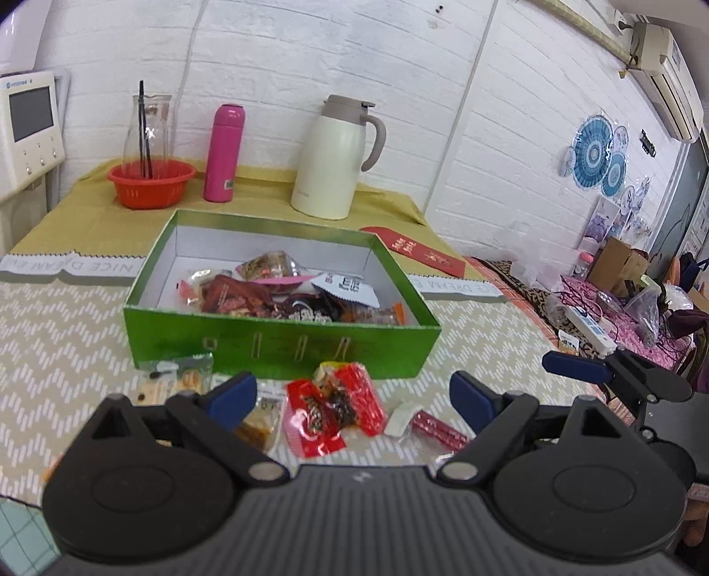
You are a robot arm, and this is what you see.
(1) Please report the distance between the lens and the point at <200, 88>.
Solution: Roughly 522 mm.
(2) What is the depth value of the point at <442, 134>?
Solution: The camera is 775 mm from the point at <442, 134>.
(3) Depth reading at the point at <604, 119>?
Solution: The depth is 899 mm.
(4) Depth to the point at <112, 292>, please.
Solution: It's 293 mm away.
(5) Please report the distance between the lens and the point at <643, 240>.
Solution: The point at <643, 240> sits about 1478 mm away.
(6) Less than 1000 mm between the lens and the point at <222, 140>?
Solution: Yes.
